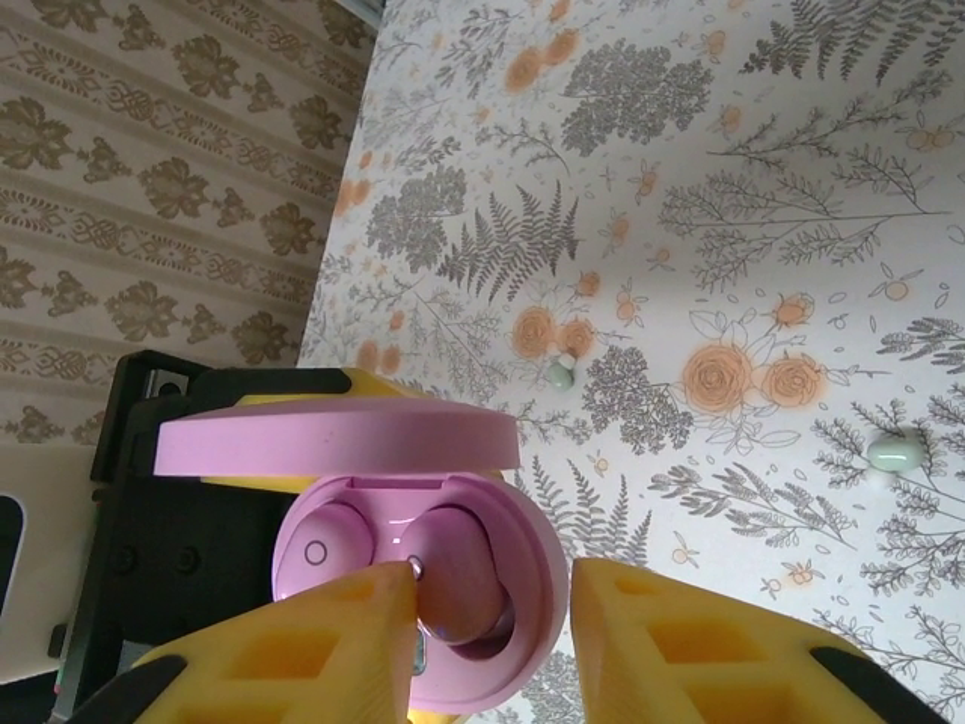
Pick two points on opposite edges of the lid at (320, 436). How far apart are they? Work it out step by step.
Physical size ~ 5.3 cm
Edges: (158, 439), (515, 433)
Size in pixels = sqrt((515 - 158)**2 + (439 - 433)**2) = 357 px
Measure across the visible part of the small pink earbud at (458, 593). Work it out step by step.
Physical size ~ 2.1 cm
Edges: (431, 510), (474, 640)
Size in pixels = sqrt((474 - 431)**2 + (640 - 510)**2) = 137 px
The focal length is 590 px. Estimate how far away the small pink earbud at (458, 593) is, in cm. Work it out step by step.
Depth = focal length * physical size / size in pixels = 590 * 2.1 / 137 = 9.0 cm
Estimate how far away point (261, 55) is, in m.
0.694
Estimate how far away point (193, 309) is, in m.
0.684
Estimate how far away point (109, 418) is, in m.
0.147
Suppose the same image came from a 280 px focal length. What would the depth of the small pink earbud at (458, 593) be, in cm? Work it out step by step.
Depth = focal length * physical size / size in pixels = 280 * 2.1 / 137 = 4.3 cm
